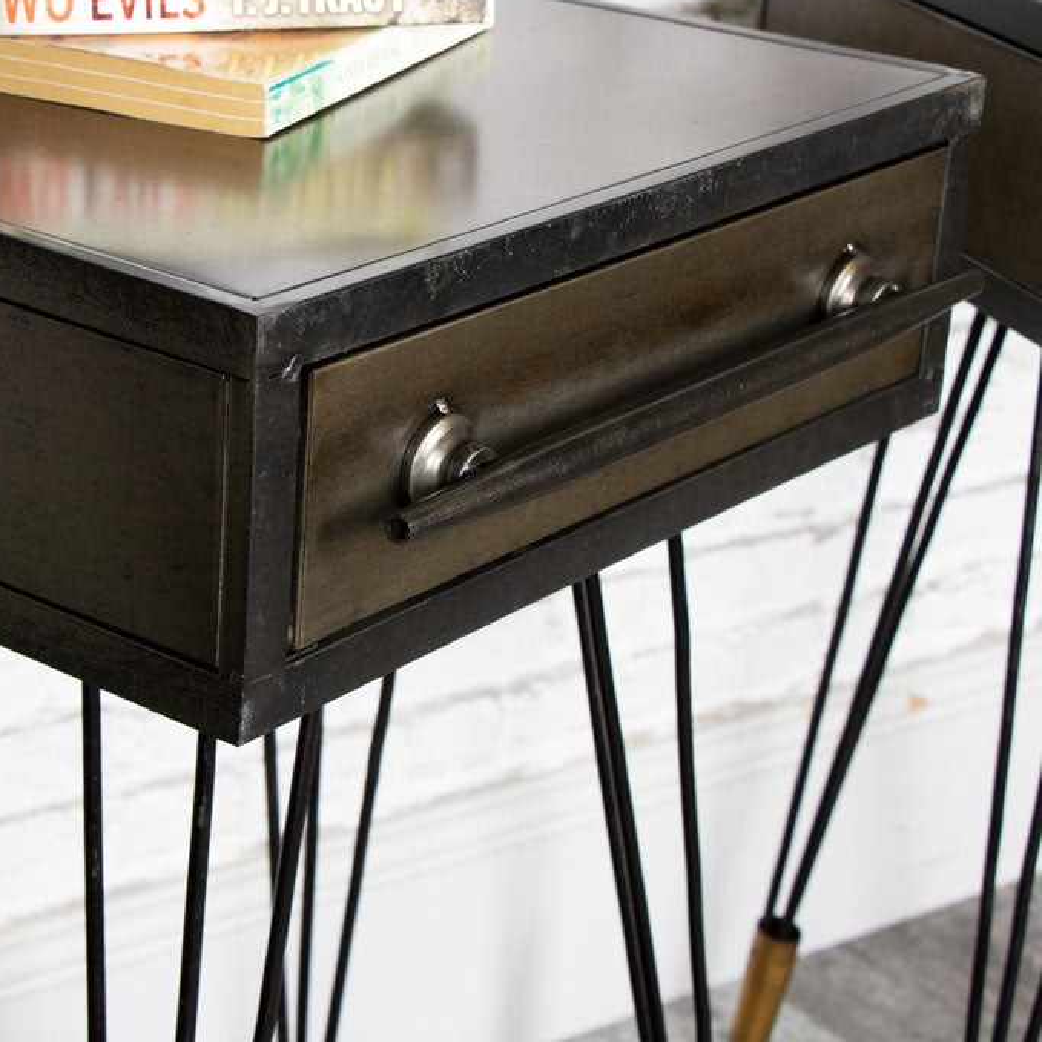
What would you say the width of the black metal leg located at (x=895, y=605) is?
0.9 centimetres.
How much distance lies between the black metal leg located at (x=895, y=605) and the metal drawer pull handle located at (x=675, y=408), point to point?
41.4 centimetres.
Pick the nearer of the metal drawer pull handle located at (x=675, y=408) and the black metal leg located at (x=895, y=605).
The metal drawer pull handle.
